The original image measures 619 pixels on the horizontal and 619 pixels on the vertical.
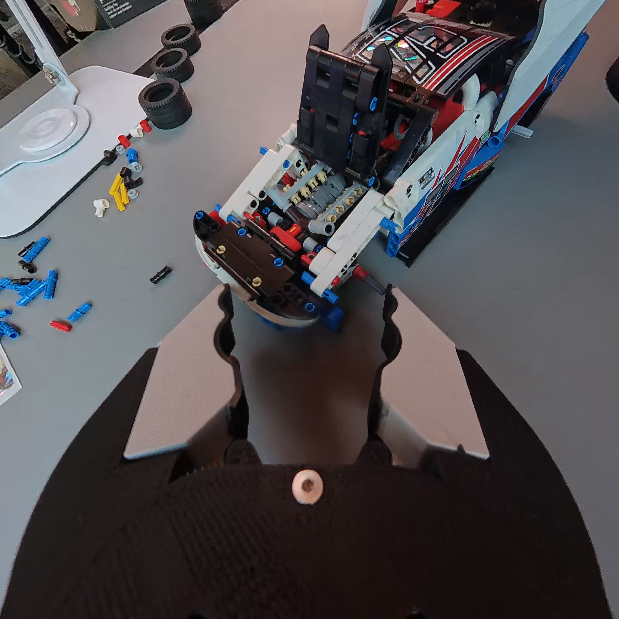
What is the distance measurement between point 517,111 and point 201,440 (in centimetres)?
21.8

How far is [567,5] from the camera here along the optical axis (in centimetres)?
11.5

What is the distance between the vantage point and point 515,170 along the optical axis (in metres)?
0.186

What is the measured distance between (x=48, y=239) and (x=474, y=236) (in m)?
0.334

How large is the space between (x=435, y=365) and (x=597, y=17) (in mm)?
387

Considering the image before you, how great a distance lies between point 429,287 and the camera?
16.3 centimetres

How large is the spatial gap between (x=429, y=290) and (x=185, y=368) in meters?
0.143

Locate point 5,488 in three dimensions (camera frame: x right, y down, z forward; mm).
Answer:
(-175, 104, 150)

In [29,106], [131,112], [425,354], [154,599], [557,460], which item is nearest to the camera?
[154,599]

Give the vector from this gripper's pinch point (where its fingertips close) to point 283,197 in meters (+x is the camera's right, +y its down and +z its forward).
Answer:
(-0.015, -0.052, 0.002)

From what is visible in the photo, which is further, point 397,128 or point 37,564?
point 397,128

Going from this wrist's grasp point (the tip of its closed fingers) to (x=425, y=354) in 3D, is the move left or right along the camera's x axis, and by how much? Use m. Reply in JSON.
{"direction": "right", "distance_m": 0.039}

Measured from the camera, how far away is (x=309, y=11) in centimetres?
30.8

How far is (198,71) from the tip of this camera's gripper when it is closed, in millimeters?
315

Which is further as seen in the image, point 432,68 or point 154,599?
point 432,68

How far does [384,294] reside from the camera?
16.5 centimetres

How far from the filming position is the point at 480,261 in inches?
6.48

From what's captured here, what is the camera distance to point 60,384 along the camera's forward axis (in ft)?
0.560

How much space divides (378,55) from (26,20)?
1.208 feet

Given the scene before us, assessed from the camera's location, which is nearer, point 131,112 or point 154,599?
point 154,599

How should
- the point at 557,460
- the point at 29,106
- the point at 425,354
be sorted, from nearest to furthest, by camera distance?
the point at 425,354, the point at 557,460, the point at 29,106

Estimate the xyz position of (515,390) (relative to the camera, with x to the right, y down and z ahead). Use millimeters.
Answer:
(107, 42, 135)

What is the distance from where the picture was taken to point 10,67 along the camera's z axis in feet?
6.386

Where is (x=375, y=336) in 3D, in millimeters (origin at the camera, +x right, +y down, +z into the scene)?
(40, 16, 156)

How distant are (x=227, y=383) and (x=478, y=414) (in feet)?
0.227

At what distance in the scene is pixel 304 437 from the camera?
0.140 m

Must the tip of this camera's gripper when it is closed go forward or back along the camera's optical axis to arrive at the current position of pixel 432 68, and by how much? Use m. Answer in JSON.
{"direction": "back", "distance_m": 0.023}
